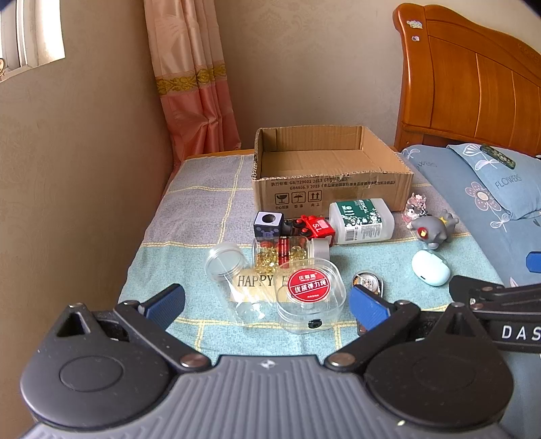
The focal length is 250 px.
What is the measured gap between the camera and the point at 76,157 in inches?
17.00

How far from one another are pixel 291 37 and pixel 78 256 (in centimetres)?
105.5

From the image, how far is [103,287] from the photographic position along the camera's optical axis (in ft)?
1.752

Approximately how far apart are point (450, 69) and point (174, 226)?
1.103 m

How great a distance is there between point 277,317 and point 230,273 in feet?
0.305

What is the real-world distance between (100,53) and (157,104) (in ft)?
1.047

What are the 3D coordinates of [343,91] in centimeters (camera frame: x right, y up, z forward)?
(32.6, 58.4, 94.0)

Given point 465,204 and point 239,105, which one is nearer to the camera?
point 465,204

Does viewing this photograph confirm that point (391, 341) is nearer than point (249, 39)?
Yes

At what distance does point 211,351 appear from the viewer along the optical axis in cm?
24.3

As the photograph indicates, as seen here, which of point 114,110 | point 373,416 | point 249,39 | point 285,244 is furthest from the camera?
point 249,39

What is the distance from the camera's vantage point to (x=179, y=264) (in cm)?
34.1

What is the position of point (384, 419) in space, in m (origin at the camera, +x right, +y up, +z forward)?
(0.023, -0.038, 0.035)

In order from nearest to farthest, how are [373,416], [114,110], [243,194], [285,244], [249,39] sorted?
[373,416] < [285,244] < [243,194] < [114,110] < [249,39]

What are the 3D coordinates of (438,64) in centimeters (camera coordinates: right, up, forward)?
(66.2, 62.9, 65.3)

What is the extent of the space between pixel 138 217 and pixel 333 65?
3.102ft

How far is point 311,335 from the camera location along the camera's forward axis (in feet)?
0.829

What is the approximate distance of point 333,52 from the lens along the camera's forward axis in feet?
2.727

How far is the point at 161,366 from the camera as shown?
0.053 m

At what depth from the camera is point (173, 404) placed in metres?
0.039

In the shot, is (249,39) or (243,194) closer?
(243,194)

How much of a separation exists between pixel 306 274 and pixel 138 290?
22.4 cm

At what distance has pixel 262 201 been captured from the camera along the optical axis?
36.9 cm
